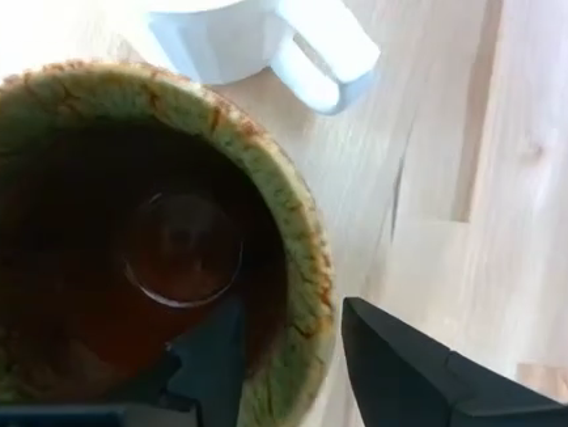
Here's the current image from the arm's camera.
Viewing this image upside down (turned, not mirrored), which side of the handle at (x=350, y=67) is the small white mug at (x=213, y=39) on, right or left? Return JSON.

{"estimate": "right"}

Spin the picture half a turn in its own plane. Which side of the handle at (x=350, y=67) is the small white mug at (x=213, y=39) on then, right or left? Return JSON.

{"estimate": "right"}

